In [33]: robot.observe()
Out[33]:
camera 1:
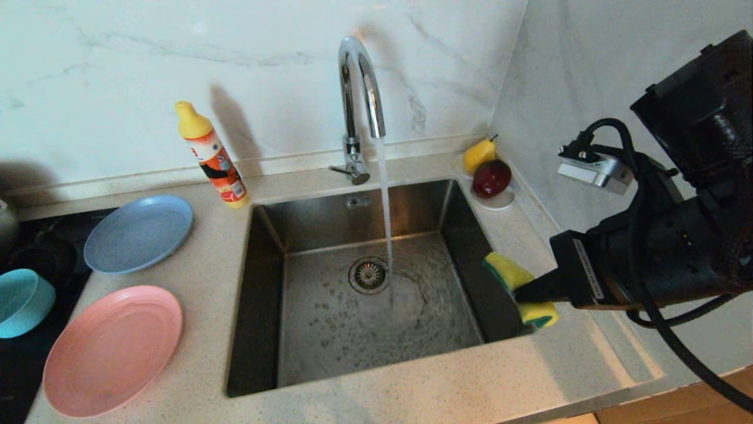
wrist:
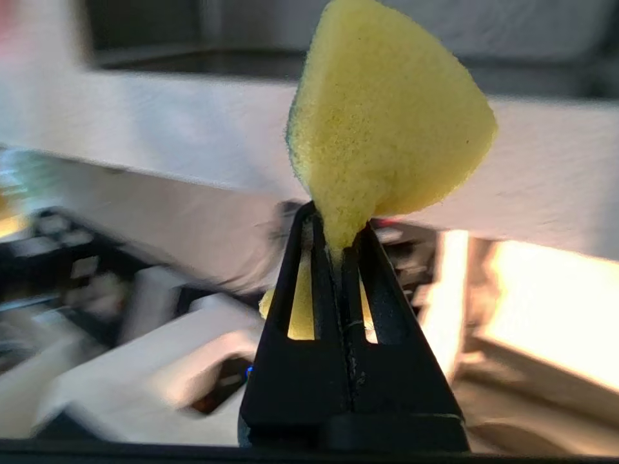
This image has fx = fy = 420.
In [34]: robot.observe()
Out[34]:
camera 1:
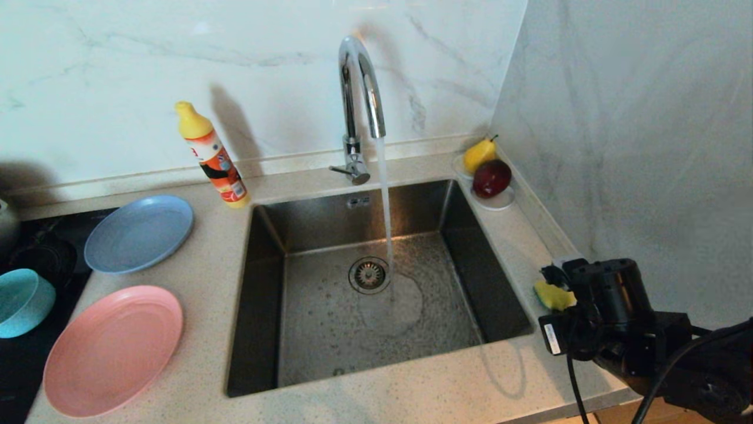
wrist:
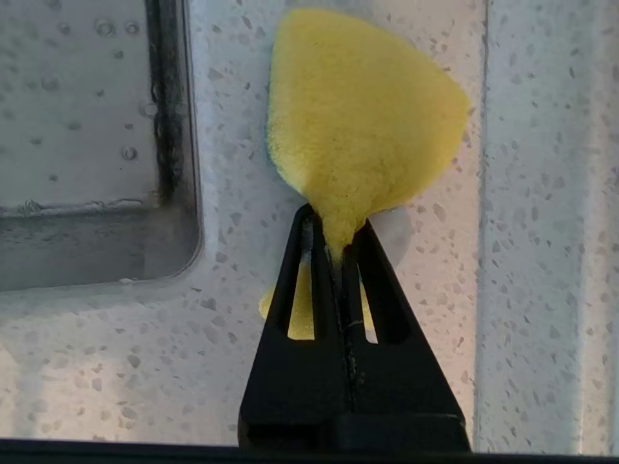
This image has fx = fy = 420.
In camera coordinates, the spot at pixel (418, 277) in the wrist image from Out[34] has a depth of 155 mm.
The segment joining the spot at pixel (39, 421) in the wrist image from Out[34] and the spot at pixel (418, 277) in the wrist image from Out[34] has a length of 143 mm.
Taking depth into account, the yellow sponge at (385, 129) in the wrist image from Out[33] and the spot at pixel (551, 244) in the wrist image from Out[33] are 259 mm apart.
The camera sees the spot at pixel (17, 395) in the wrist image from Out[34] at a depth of 136 mm.
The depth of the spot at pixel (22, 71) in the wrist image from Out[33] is 468 mm.
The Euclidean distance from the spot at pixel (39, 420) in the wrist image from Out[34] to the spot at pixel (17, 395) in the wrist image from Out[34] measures 11 mm.
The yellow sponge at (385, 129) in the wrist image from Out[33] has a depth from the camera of 115 mm.
